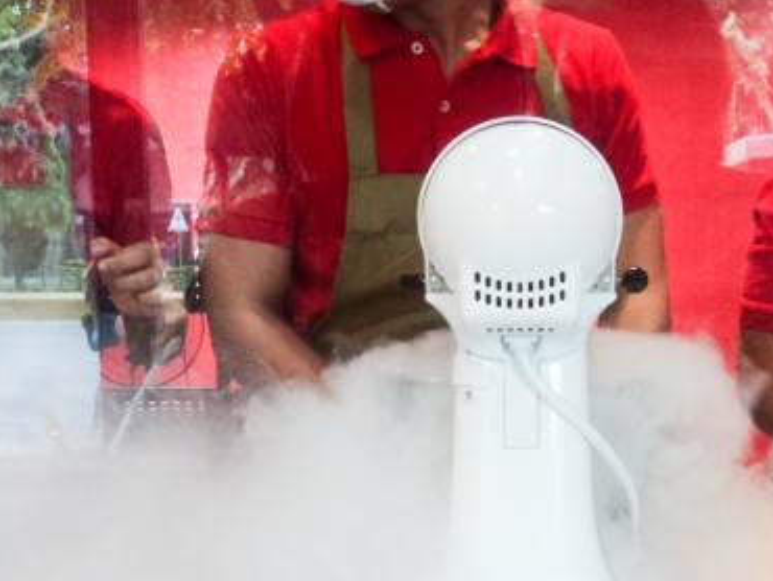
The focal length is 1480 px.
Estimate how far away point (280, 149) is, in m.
1.61
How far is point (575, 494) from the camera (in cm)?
117.7
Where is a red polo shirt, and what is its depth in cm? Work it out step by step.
Location: (408, 118)
Edge pixels: (207, 164), (625, 63)
Span in pixels = sqrt((625 - 207)^2 + (164 - 63)^2) = 430 px
True span: about 46.5 cm
Depth = focal length * true span / span in pixels = 1480 * 46.5 / 430 = 160.0 cm
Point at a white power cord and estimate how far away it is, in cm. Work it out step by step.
Location: (573, 419)
Edge pixels: (506, 337), (640, 527)
Span in pixels = sqrt((640 - 506)^2 + (527 - 337)^2) = 232 px
True span: about 18.0 cm
Depth = focal length * true span / span in pixels = 1480 * 18.0 / 232 = 114.8 cm
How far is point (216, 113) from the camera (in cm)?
165.8
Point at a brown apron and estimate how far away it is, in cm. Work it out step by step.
Location: (387, 226)
Edge pixels: (341, 356), (537, 38)
Span in pixels = sqrt((537 - 341)^2 + (356 - 38)^2) = 374 px
True span: about 39.6 cm
Depth = focal length * true span / span in pixels = 1480 * 39.6 / 374 = 156.7 cm
